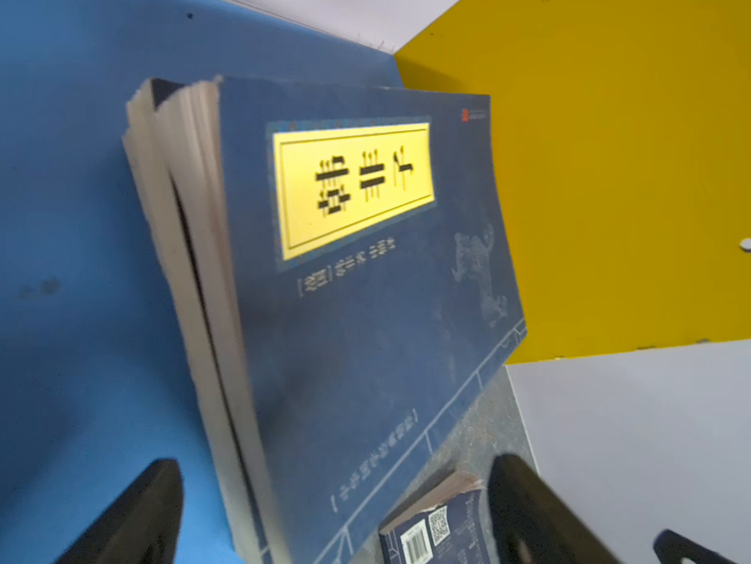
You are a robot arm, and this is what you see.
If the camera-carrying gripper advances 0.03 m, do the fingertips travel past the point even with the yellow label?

no

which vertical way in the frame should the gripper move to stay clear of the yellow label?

down

